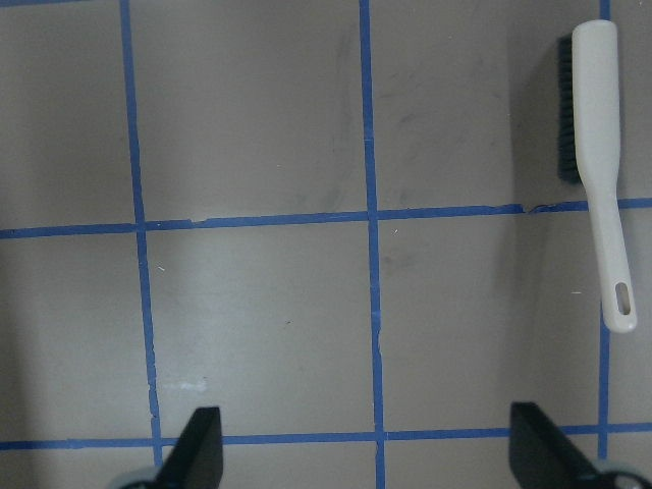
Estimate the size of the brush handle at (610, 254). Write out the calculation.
True size ≈ 12.5 cm
Endpoints: (602, 192), (622, 332)
Size in pixels = √((622 - 602)² + (332 - 192)²) = 141 px
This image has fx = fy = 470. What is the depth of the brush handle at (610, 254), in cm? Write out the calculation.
Depth = focal length × true size / size in pixels = 470 × 12.5 / 141 = 41.7 cm
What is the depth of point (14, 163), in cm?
49.1
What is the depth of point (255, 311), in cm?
50.1
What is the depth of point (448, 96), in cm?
47.4
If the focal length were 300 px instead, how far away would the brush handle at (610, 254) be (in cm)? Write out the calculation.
Depth = focal length × true size / size in pixels = 300 × 12.5 / 141 = 26.6 cm
